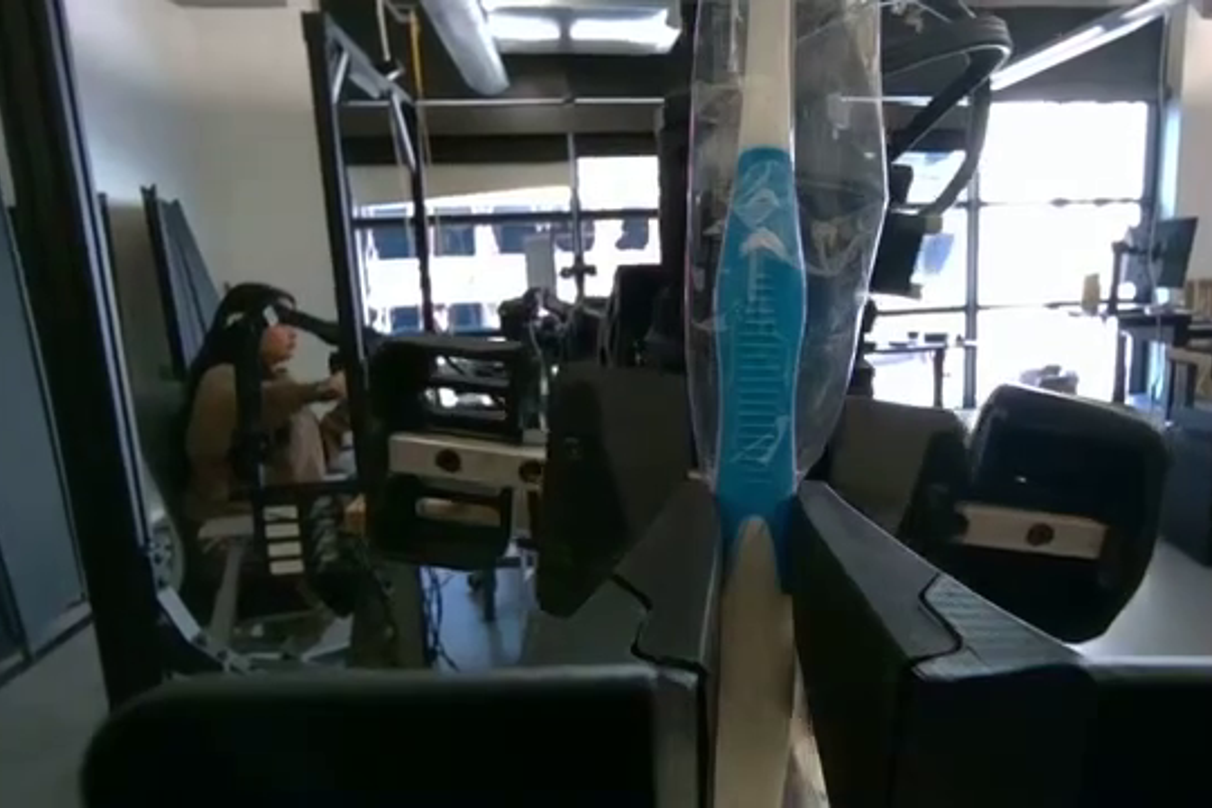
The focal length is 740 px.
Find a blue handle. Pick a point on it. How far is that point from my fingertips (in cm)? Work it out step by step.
Where the fingertips would meet: at (769, 522), depth ≈ 10.9 cm
Blue handle: at (759, 306), depth ≈ 10.0 cm
Ahead = object depth - fingertip depth = 10.0 - 10.9 = -0.9 cm
Right of the fingertips ≈ -0.2 cm
Down from the fingertips ≈ -3.1 cm
Distance = sqrt(ahead^2 + right^2 + down^2) = sqrt((-0.9)^2 + (-0.2)^2 + (-3.1)^2) = 3.2 cm
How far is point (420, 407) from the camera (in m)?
0.18
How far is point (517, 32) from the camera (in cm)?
366.6
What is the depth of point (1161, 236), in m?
3.67
